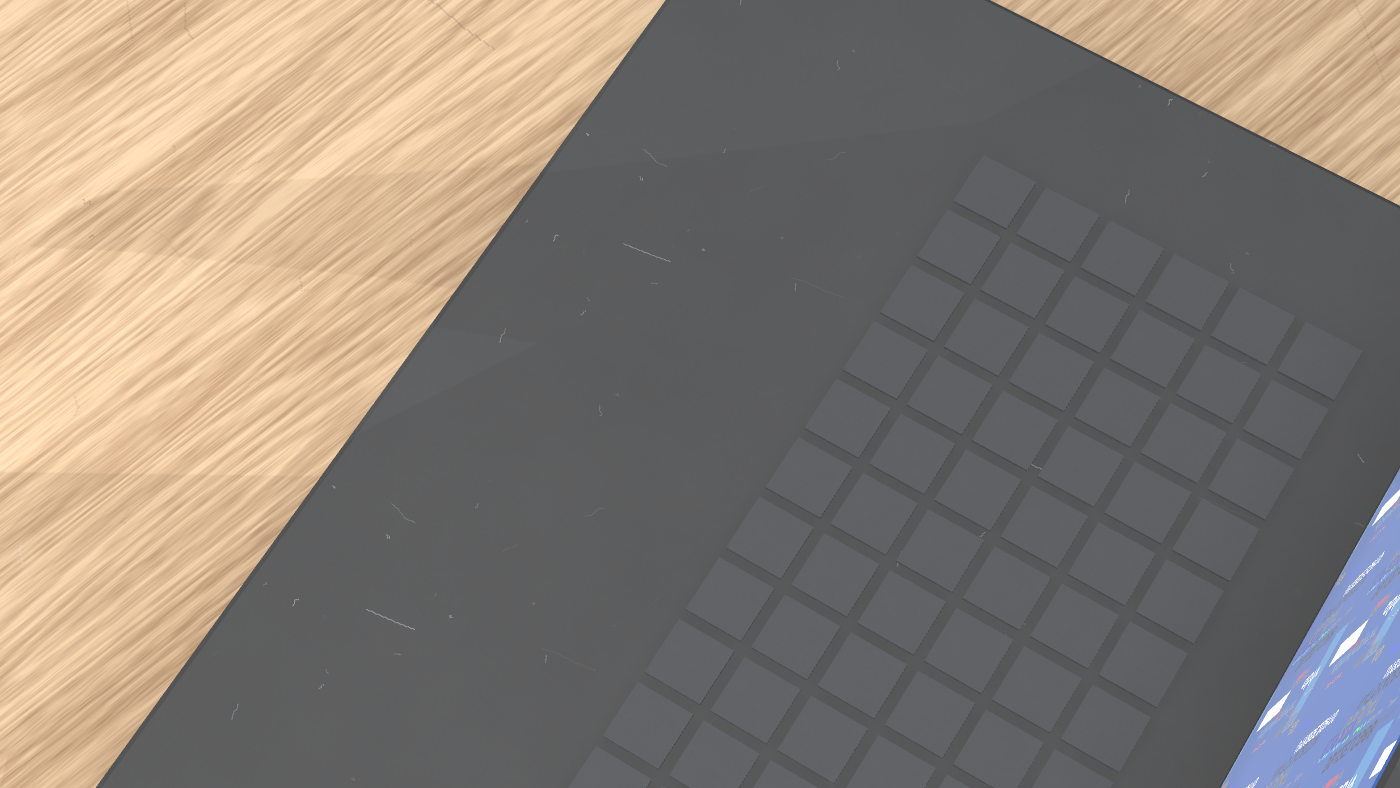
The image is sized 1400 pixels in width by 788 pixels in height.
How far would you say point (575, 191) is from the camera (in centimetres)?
72.7

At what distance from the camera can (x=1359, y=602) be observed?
0.601 meters

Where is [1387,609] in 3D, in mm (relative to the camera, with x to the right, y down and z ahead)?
(138, 43, 551)

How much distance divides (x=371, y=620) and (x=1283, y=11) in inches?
11.87

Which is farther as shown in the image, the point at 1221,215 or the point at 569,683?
the point at 1221,215

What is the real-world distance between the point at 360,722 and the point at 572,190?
0.506ft

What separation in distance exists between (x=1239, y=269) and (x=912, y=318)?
0.086 m

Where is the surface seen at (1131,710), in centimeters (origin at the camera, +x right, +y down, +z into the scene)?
(10.5, 7.7, 66.3)

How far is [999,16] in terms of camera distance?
0.744 metres

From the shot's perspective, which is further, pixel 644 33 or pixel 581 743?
pixel 644 33

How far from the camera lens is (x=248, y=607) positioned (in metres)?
0.682

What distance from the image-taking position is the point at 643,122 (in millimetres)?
734

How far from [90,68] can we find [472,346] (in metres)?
0.145

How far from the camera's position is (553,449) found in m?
0.697

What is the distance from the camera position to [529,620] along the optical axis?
678 mm

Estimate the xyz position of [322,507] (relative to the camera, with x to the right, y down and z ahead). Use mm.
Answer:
(-95, 29, 692)

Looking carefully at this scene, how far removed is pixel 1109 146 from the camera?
72.7 cm

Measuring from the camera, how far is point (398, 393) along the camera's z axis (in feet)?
2.311

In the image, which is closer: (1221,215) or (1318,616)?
(1318,616)

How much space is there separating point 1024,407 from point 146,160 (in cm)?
24.9

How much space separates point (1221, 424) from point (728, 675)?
141mm
